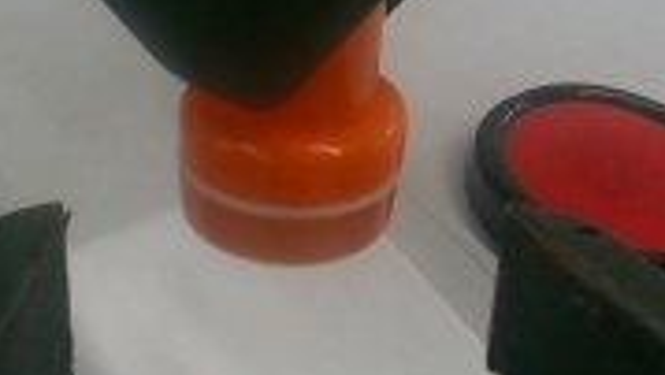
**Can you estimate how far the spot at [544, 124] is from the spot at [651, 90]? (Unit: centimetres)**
5.7 centimetres

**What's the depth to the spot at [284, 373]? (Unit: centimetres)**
17.0 centimetres

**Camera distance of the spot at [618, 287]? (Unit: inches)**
3.3 inches

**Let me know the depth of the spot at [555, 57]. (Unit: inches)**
10.6 inches

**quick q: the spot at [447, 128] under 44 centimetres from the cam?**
yes

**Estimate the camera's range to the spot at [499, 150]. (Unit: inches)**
8.4 inches

